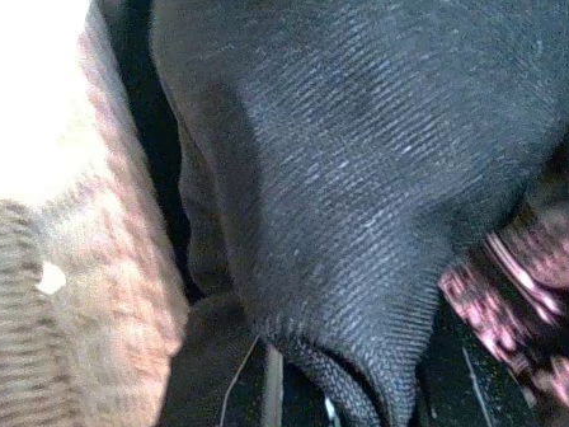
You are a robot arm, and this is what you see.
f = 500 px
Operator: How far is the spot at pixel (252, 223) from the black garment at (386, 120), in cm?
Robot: 3
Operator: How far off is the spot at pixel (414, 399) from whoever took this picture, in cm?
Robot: 8
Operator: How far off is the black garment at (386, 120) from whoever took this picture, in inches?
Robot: 3
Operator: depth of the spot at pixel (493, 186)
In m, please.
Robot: 0.09
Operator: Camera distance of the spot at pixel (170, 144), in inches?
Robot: 8
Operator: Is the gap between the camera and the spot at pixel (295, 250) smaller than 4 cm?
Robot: no
